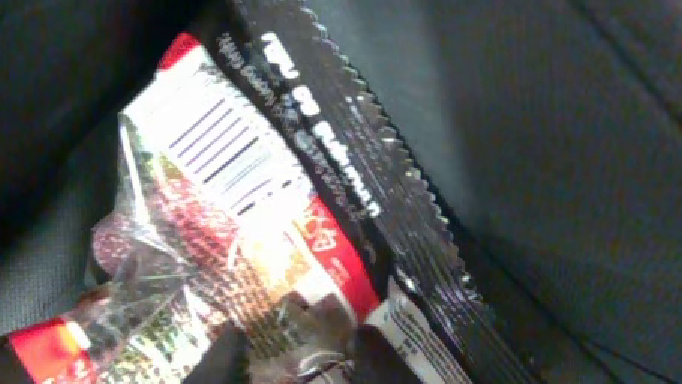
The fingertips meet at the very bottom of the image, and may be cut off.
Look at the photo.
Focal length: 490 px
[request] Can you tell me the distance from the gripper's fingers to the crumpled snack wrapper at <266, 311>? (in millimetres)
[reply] 12 mm
